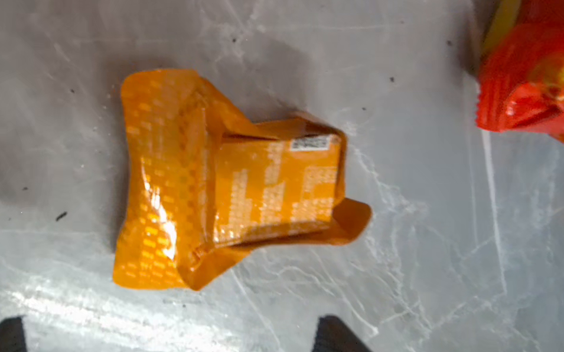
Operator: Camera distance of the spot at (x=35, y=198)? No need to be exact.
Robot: approximately 11 cm
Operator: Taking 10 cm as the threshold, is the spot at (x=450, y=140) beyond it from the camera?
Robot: yep
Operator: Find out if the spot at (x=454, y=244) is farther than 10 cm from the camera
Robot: yep
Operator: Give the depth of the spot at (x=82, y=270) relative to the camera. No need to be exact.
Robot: approximately 12 cm
